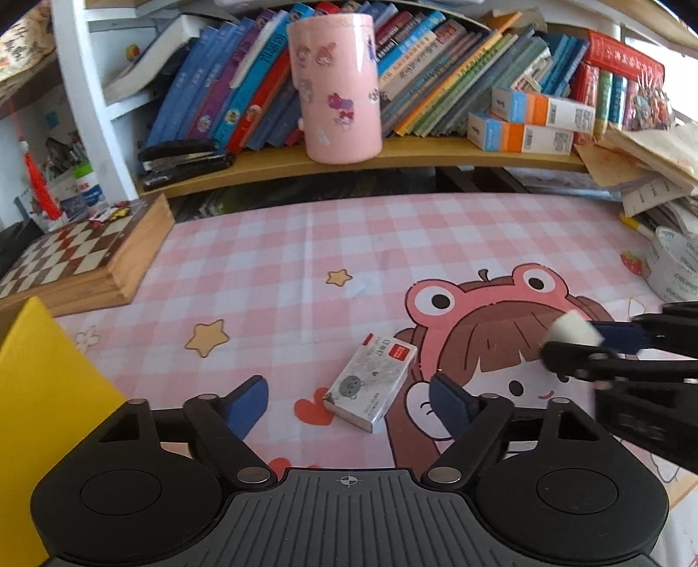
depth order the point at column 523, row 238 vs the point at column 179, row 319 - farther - The point at column 523, row 238
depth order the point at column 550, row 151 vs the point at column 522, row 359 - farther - The point at column 550, row 151
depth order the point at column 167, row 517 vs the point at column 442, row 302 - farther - The point at column 442, row 302
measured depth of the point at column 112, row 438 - 67 mm
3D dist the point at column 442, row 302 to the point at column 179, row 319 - 201 mm
